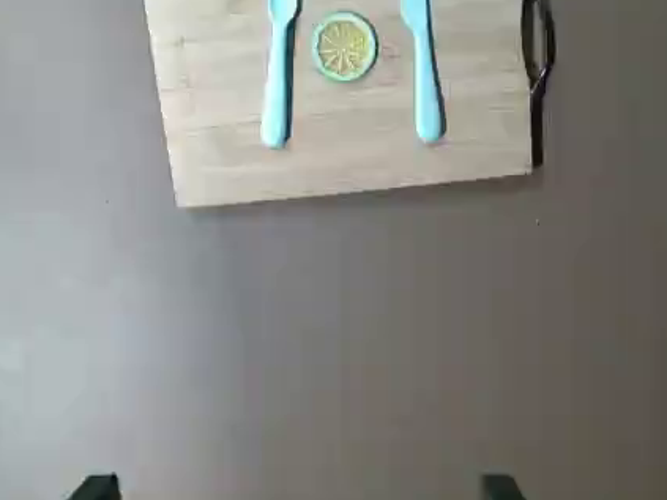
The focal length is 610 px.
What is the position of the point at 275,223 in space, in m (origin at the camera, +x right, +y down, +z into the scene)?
(-0.056, -0.026, 0.592)

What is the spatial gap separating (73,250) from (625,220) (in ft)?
1.759

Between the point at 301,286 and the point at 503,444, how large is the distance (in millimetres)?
262

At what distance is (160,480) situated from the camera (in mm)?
660

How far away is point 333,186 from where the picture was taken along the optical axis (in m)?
0.571

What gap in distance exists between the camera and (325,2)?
0.538m

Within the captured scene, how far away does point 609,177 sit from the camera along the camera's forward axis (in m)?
0.556

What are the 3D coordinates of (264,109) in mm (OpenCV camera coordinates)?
(-63, -128, 560)

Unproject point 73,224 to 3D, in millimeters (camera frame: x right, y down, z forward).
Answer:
(-260, -25, 611)

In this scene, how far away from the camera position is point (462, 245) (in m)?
0.580

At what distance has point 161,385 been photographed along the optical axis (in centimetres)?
63.7

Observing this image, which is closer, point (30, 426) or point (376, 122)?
point (376, 122)

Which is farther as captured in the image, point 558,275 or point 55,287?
point 55,287

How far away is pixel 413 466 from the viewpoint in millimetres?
630

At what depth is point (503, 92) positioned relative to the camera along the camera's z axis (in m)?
0.543

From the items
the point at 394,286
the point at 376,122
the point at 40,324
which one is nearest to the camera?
the point at 376,122

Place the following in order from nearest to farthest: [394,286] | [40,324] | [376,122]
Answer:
[376,122], [394,286], [40,324]

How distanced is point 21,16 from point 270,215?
297mm

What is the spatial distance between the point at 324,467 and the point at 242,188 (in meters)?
0.304

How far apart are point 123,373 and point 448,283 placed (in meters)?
0.348

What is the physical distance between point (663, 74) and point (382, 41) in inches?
9.80

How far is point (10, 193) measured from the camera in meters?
0.611

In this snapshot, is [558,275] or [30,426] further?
[30,426]
